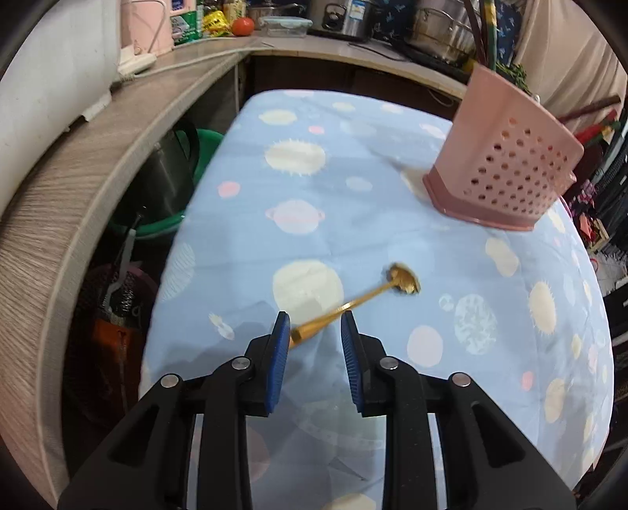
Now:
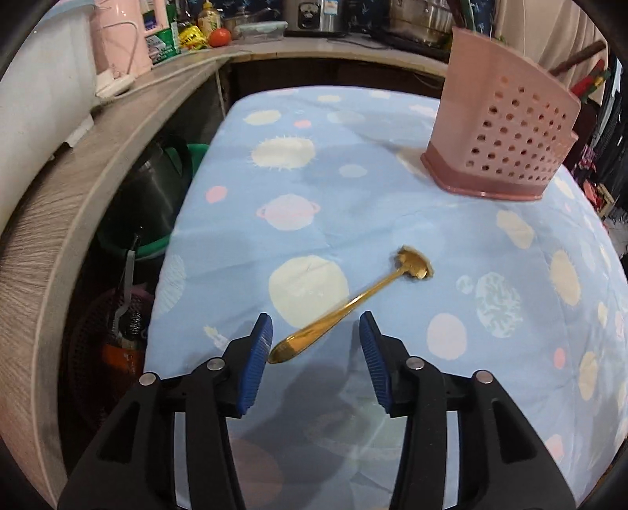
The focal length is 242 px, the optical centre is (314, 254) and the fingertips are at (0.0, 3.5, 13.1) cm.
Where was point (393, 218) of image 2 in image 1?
[390, 234]
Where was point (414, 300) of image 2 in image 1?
[400, 311]
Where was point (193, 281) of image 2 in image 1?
[201, 270]
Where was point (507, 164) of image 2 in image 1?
[503, 196]
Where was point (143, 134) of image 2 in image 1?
[164, 122]
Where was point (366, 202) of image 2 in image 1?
[368, 216]
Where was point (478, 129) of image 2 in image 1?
[480, 162]
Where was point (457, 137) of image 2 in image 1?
[459, 167]
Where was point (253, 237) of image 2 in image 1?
[261, 237]
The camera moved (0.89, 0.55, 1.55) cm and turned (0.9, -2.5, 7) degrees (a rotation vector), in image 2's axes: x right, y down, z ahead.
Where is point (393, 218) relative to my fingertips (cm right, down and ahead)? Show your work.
In image 1: (390, 234)
Lens distortion: small
Without the rotation = (390, 234) rotated by (-0.9, 2.5, -7) degrees = (399, 228)
Shift in y = 228 − 218 = 10 px
Pixels from centre = 228 − 254 = -26 px
Depth = (focal length × move down − pixels from centre × move ahead) ÷ shift = (242 × 0.55 − (-26) × 1.55) ÷ 10 = (133.1 − (-40.3)) ÷ 10 = 173.4 ÷ 10 = 17.3 cm
Right of the camera ≈ 5.9 cm
Down from the camera ≈ -2.7 cm
Offset = (right, down, depth) − fingertips = (5.9, -2.7, 17.3) − (0.0, 3.5, 13.1) = (5.9, -6.2, 4.2) cm
Between the fingers? no
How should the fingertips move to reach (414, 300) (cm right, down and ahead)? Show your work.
In image 1: (400, 311)
Lens distortion: small
Without the rotation = (400, 311) rotated by (-0.9, 2.5, -7) degrees = (419, 304)
Shift in x = 419 − 414 = 5 px, too small to triangulate
Depth ≈ 13.8 cm
Right of the camera ≈ 6.1 cm
Down from the camera ≈ 2.8 cm
Offset = (right, down, depth) − fingertips = (6.1, 2.8, 13.8) − (0.0, 3.5, 13.1) = (6.1, -0.7, 0.7) cm
Between the fingers? no
